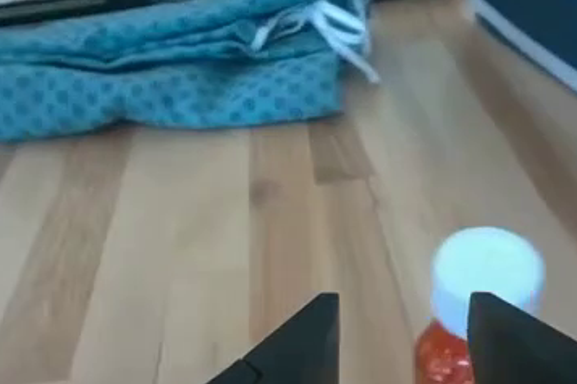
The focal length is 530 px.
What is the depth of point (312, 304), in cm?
9.9
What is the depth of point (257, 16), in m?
0.419
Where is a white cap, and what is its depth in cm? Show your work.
Position in the image: (487, 260)
Edges: (433, 283), (542, 283)
Span in pixels = 542 - 433 = 109 px
Actual span: about 2.8 cm
Distance = focal length * actual span / span in pixels = 530 * 2.8 / 109 = 13.6 cm
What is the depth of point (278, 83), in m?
0.382
